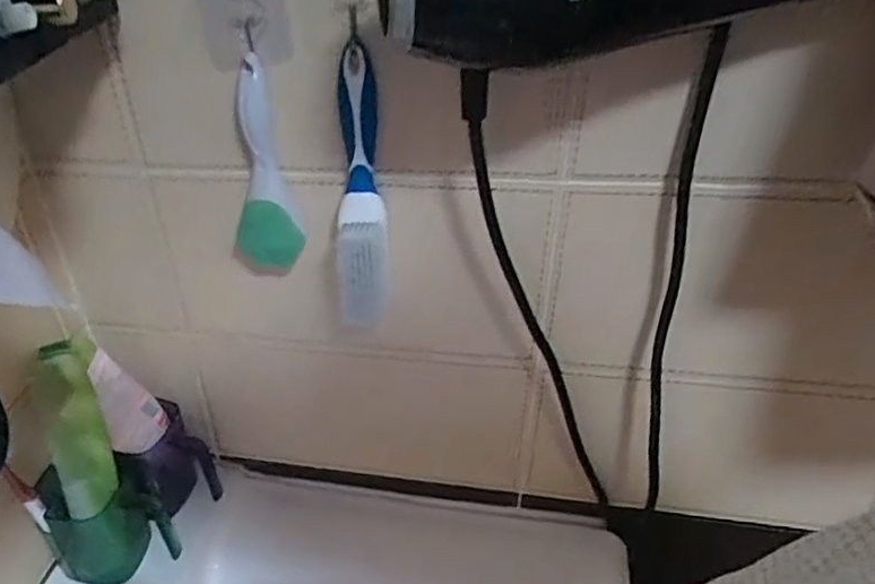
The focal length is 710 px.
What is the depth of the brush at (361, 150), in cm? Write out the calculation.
Edges: (359, 37), (359, 326)
Real span parallel to the image plane ≈ 19.5 cm
Span in pixels = 326 - 37 = 289 px
Distance from the camera = focal length · real span / span in pixels = 710 · 19.5 / 289 = 47.9 cm
